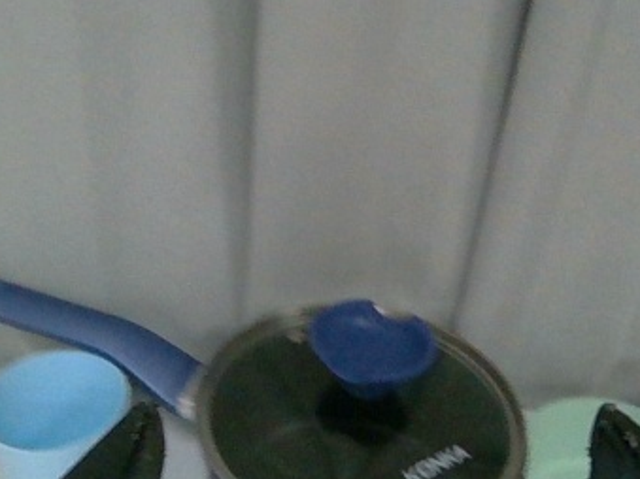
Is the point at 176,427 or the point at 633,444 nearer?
the point at 633,444

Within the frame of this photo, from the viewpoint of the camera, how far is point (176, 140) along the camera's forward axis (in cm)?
39.3

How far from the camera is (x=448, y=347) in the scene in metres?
0.43

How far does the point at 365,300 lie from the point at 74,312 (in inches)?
6.66

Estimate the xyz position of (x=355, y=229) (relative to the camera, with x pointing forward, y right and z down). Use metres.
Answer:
(0.422, 0.020, -0.006)

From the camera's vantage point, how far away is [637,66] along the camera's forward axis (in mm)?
363

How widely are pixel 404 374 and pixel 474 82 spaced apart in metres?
0.15

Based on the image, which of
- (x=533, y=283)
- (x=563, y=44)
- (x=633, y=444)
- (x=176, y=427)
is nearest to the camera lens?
(x=633, y=444)

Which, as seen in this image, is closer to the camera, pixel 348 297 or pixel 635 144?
pixel 635 144

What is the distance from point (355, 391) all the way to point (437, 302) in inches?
4.38

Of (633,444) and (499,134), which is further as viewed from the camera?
(499,134)

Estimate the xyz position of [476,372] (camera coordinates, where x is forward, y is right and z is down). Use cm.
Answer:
(41.5, 8.6, 7.3)

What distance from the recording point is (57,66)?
364 mm

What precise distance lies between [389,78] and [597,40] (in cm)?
9.7

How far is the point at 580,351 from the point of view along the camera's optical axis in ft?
1.56

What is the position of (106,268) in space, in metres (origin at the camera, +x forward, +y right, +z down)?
(0.439, -0.126, 0.017)

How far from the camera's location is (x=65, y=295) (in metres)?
0.45

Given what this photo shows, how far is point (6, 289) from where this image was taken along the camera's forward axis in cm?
43.9

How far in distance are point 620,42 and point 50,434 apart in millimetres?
363

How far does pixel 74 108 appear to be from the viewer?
377 mm

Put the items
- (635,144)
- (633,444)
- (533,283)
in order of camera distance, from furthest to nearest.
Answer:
(533,283) → (635,144) → (633,444)

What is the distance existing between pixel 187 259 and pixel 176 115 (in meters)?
0.09

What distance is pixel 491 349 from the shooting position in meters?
0.47
